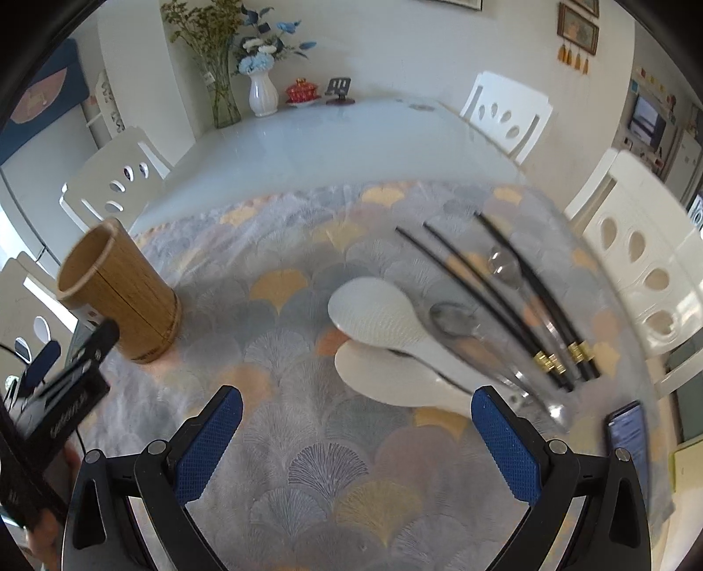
**What's the z-distance of the spot at x=269, y=531 from the camera? Use a full sentence.**
The photo places the spot at x=269, y=531 at a depth of 14.0 cm.

**Which of these is closer to the viewer: the spot at x=496, y=175 or the spot at x=420, y=328? Use a full sentence.**
Of the spot at x=496, y=175 and the spot at x=420, y=328, the one in front from the camera's view is the spot at x=420, y=328.

**Work out how far the spot at x=284, y=355 is from the spot at x=269, y=531. Use a full sentence.**
Going straight from the spot at x=284, y=355 to the spot at x=269, y=531 covers 14.5 cm.

**Please give distance of the spot at x=420, y=328 from the spot at x=251, y=302. Use a full sentence.**
The spot at x=420, y=328 and the spot at x=251, y=302 sit about 15.8 cm from each other.

**what depth is the spot at x=284, y=355 at
Use a full sentence.**
Looking through the camera, the spot at x=284, y=355 is about 21.8 cm away.

**Is the spot at x=251, y=302 set back farther from the camera than the spot at x=252, y=110? Reply YES or NO.**
NO.

**Let me check the distance from the spot at x=252, y=110 to the spot at x=496, y=175. Use a full sentence.**
The distance of the spot at x=252, y=110 from the spot at x=496, y=175 is about 74.7 cm.

